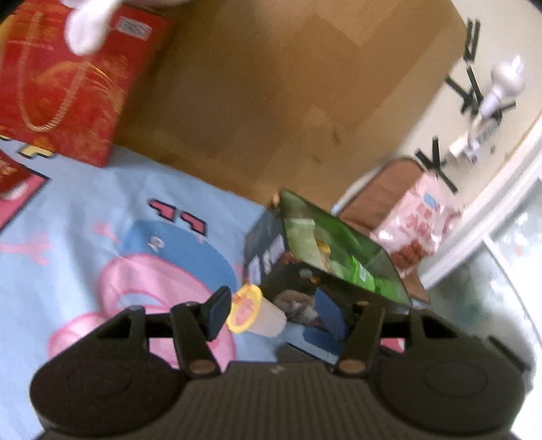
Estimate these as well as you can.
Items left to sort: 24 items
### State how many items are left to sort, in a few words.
24 items

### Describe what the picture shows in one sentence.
A black gripper reaches over a pink and light-blue printed sheet towards a small pale and yellow object beside a dark bin with green items inside, with a brown panel behind.

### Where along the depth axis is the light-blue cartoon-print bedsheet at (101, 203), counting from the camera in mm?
212

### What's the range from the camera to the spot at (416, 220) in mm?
436

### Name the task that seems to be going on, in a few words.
Putting small items into a bin

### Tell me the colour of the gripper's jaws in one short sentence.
The gripper's jaws are black.

